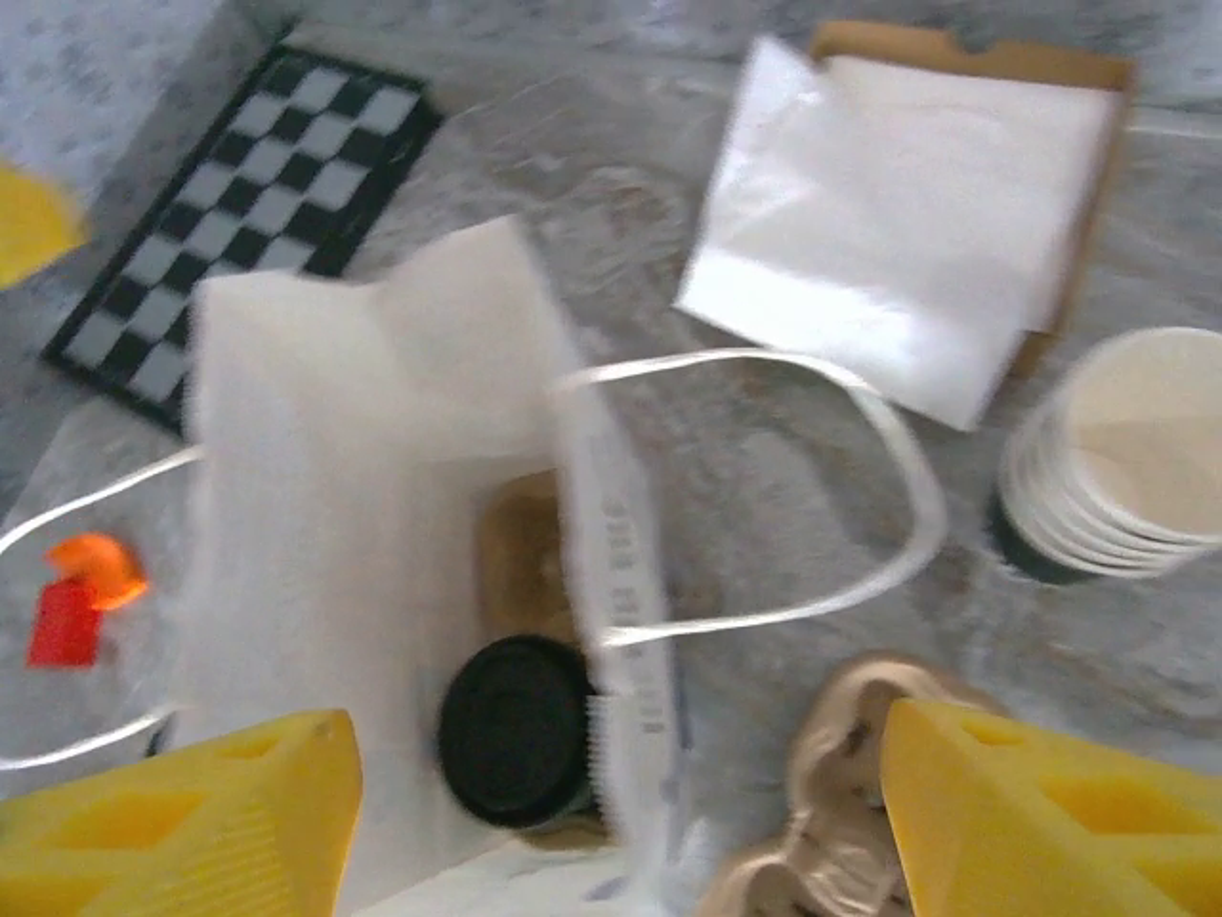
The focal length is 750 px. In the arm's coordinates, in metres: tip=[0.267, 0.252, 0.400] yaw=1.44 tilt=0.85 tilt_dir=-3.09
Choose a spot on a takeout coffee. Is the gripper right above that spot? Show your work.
Takeout coffee: at (518, 730)
Where the gripper would land: (758, 758)
Gap right in the picture ~ -0.103 m
Gap up in the picture ~ 0.014 m
Picture right, in the arm's axes = (cos(yaw), sin(yaw)) = (cos(1.44), sin(1.44)) = (0.130, 0.991)
Picture up, in the arm's axes = (-sin(yaw), cos(yaw)) = (-0.991, 0.130)
Move = gap right * picture right + gap up * picture up = -0.103 * (0.130, 0.991) + 0.014 * (-0.991, 0.130) = (-0.027, -0.100) m
Goal = tip + move = (0.267, 0.252) + (-0.027, -0.100) = (0.240, 0.152) m
Distance to move = sqrt((-0.027)**2 + (-0.100)**2) = 0.104 m
Lined up (within 0.02 m)? 0.104 >= 0.02, so no
